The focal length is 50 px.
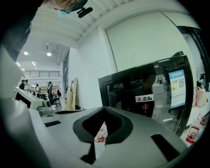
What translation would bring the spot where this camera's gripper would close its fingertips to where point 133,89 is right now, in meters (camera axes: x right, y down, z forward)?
(0.104, -0.033, 0.050)

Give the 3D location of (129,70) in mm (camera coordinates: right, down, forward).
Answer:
(85, -45, 162)

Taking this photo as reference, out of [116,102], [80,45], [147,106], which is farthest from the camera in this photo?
[80,45]

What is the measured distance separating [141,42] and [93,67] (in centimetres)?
107.8

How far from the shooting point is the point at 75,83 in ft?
4.84

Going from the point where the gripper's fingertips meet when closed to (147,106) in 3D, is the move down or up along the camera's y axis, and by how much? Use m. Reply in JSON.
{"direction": "down", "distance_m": 0.025}

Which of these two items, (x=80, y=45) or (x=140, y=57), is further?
(x=80, y=45)

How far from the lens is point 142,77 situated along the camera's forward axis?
0.14m

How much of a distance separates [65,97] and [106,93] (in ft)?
9.72

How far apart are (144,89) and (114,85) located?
110mm

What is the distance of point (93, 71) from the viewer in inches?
41.80

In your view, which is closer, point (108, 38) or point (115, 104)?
point (115, 104)

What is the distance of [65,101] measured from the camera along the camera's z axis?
1.76 metres

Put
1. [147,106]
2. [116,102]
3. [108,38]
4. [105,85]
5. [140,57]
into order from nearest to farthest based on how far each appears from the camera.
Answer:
[147,106] → [116,102] → [105,85] → [140,57] → [108,38]

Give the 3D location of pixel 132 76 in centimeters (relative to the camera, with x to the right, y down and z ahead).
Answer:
(9.3, -2.2, 15.6)

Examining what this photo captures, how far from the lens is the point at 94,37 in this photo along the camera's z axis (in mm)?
1044

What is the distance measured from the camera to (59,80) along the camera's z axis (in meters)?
4.41

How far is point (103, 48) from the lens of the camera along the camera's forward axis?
0.89 meters

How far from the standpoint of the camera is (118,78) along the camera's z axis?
187 millimetres

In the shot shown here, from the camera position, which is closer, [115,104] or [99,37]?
[115,104]

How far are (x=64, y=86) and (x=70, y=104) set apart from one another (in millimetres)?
3677

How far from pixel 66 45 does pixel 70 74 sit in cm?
120.0

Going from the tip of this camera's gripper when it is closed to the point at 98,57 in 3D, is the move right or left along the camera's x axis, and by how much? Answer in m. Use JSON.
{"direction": "left", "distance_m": 0.139}

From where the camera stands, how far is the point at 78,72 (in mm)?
1487

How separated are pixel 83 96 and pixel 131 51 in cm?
156.6

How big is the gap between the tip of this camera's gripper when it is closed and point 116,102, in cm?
10.9

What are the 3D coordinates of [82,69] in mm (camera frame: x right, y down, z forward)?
(-667, -401, 1337)
